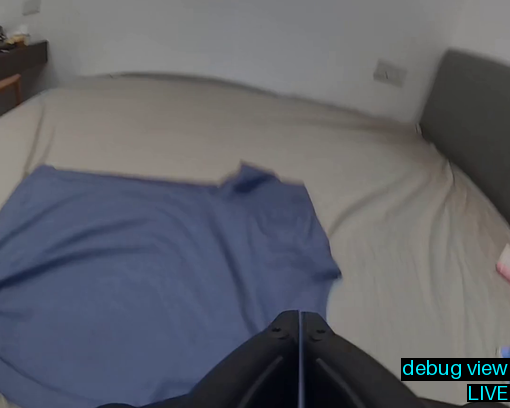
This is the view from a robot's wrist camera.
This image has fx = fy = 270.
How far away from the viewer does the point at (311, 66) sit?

1.207 metres.

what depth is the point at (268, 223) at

It's roughly 0.499 metres from the lens.

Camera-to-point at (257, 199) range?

Roughly 0.550 metres from the viewpoint.

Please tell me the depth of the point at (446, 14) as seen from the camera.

0.909 metres, roughly.

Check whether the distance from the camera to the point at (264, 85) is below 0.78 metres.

No.

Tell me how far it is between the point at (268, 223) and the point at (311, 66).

approx 1.041 metres

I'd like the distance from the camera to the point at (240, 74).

I'd say 1.265 metres.

